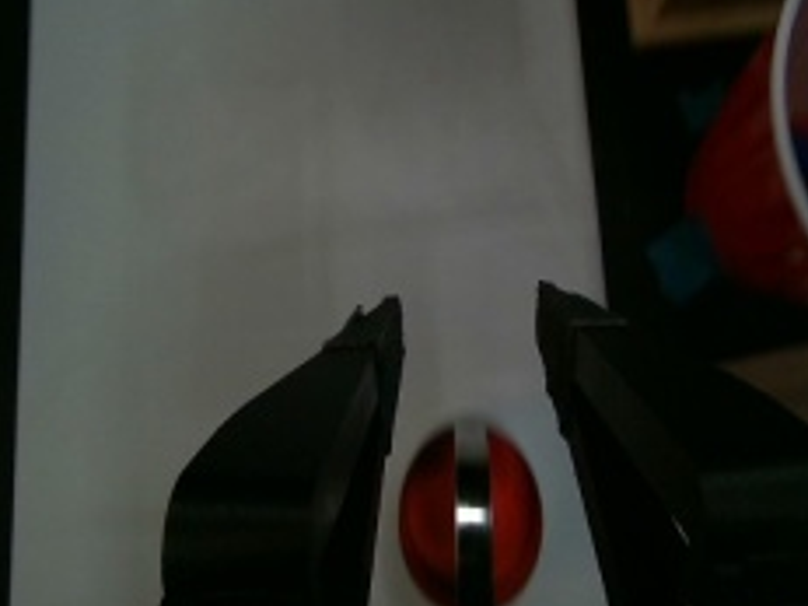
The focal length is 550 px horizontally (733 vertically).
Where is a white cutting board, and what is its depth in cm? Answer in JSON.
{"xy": [295, 68], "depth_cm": 24.9}
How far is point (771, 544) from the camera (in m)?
0.07
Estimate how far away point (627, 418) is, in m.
0.09
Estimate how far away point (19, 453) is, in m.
0.23
